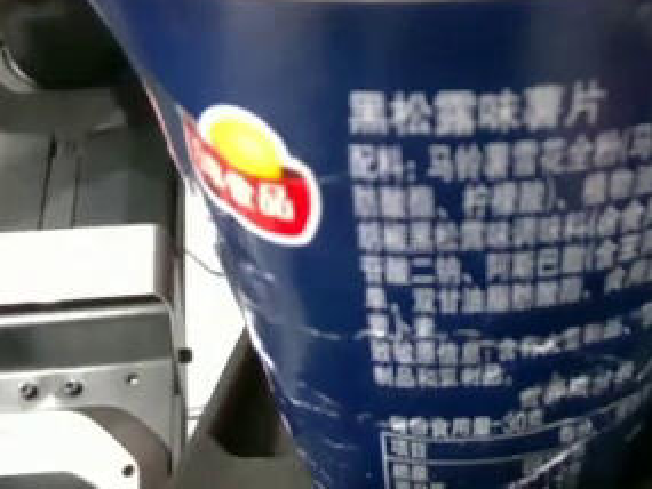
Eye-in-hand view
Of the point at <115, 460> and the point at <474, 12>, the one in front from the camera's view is the point at <474, 12>.
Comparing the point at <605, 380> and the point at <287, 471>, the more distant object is the point at <287, 471>.
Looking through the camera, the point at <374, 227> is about 2 inches away.
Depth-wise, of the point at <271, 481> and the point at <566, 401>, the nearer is the point at <566, 401>.
